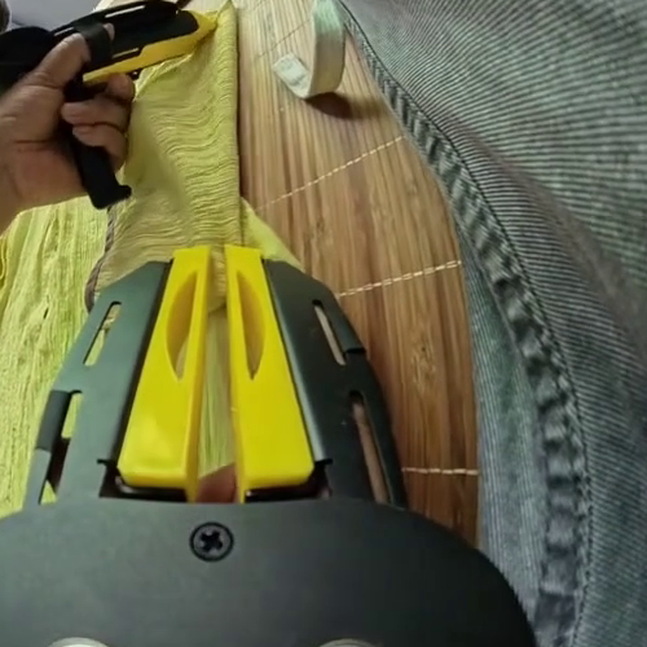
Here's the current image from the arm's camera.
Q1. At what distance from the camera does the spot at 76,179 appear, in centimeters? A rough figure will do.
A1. 18 centimeters

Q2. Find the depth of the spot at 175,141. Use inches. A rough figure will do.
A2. 7 inches

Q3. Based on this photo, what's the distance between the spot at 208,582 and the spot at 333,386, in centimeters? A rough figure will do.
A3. 5 centimeters

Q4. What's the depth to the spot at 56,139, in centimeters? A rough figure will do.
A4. 15 centimeters

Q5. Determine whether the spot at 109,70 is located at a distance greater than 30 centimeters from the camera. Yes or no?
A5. No

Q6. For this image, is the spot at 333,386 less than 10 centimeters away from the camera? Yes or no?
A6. Yes

